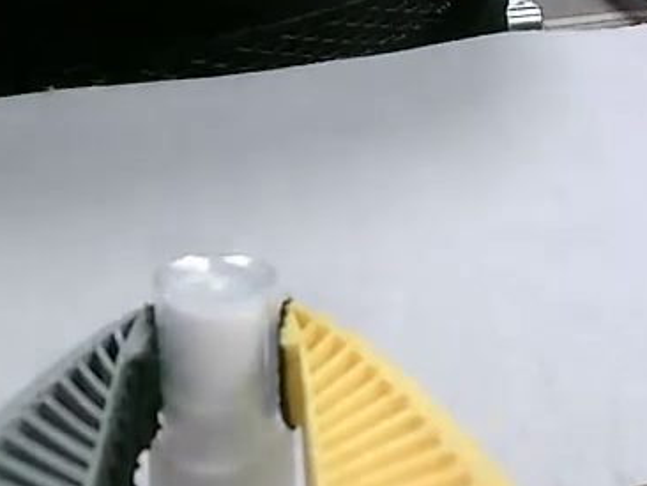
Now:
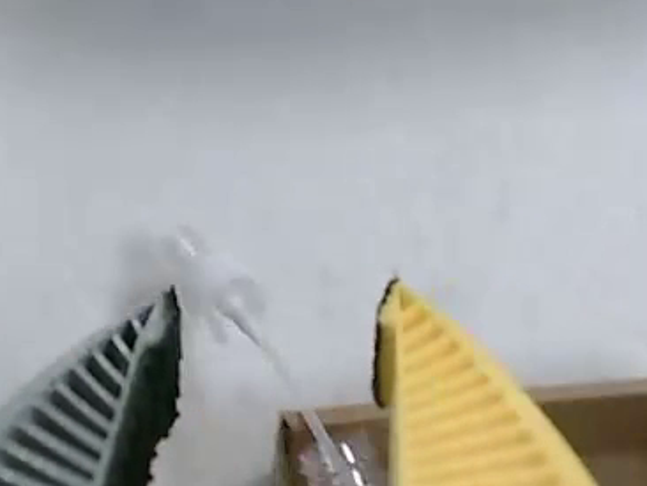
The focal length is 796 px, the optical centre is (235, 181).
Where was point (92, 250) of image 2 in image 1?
out of view
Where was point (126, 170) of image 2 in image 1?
out of view
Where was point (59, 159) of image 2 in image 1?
out of view
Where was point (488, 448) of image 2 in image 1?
on the gripper
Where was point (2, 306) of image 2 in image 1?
out of view
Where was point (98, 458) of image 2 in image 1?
on the gripper
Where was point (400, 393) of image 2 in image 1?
on the gripper
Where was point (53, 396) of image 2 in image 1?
on the gripper
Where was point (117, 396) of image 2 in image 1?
on the gripper
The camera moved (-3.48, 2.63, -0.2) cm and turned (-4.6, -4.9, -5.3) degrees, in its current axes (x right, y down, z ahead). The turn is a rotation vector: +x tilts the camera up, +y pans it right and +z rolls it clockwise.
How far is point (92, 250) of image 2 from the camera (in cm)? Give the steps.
In image 1: out of view, so can't triangulate
Depth ≈ 29.1 cm
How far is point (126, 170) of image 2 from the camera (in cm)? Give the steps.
In image 1: out of view, so can't triangulate
Depth ≈ 31.3 cm
